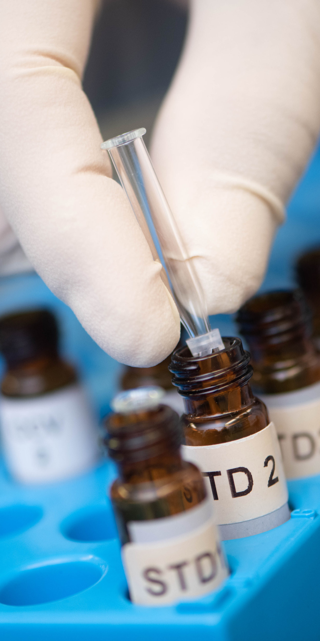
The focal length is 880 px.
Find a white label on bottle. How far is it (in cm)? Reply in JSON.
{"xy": [174, 558], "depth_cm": 11.5}
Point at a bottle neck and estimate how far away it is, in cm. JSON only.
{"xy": [214, 380], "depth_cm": 12.8}
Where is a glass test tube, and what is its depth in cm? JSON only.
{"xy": [162, 236], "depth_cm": 13.3}
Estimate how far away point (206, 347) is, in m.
0.132
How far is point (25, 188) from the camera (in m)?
0.125
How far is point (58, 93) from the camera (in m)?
0.128
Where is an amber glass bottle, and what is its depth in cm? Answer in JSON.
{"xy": [161, 505], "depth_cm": 11.5}
